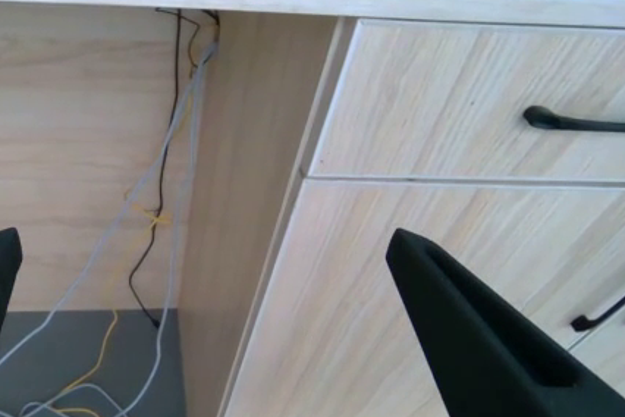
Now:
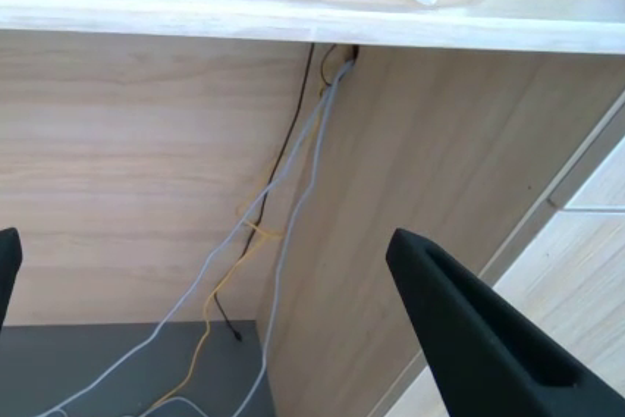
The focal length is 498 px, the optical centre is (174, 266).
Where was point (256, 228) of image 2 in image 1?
[154, 214]
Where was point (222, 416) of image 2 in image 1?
[126, 402]
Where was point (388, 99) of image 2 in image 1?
[233, 78]
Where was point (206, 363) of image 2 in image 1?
[120, 351]
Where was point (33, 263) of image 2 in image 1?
out of view
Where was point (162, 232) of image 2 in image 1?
[65, 219]
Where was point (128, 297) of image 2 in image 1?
[43, 284]
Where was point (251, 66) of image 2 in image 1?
[124, 49]
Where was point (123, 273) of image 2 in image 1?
[34, 260]
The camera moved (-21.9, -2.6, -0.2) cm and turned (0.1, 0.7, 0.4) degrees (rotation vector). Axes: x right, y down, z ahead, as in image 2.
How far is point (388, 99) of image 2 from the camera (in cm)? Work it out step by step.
Match in image 1: (233, 78)
Lens distortion: small
With the camera's turn undone = (233, 78) rotated by (-0.1, -0.7, -0.4) degrees = (225, 79)
Shift in x = 225 - 388 = -163 px
Pixels from centre = 225 - 174 = 51 px
Depth = (focal length * move right - pixels from centre * move ahead) / shift = (498 * (-21.9) - 51 * (-0.2)) / (-163) = (-10906.2 - (-10.2)) / (-163) = -10896 / (-163) = 66.8 cm
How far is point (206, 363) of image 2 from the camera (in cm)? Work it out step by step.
Match in image 1: (120, 351)
Lens distortion: small
With the camera's turn undone = (120, 351) rotated by (-0.1, -0.7, -0.4) degrees = (114, 352)
Shift in x = 114 - 206 = -92 px
Pixels from centre = 114 - 174 = -60 px
Depth = (focal length * move right - pixels from centre * move ahead) / shift = (498 * (-21.9) - (-60) * (-0.2)) / (-92) = (-10906.2 - 12) / (-92) = -10918.2 / (-92) = 118.7 cm
